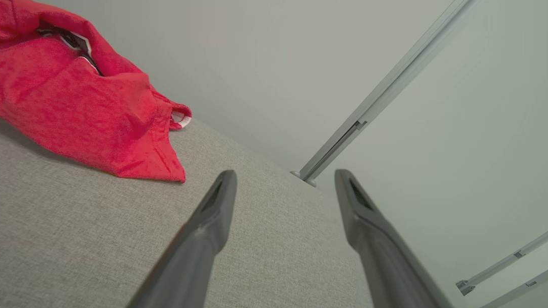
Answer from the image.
**Find the distance between the point at (221, 283) and the camera. (Unit: inches)**
8.9 inches

**Depth to the point at (451, 283), please. (Unit: inches)**
24.6 inches

**what depth is the point at (210, 214) at
(Unit: inches)**
3.3 inches

**I'm checking: the point at (427, 43) further than 50 inches from the camera?**
no

**Using depth, how far is the point at (210, 214) from the point at (427, 43)? (Unit: inches)**
29.6 inches

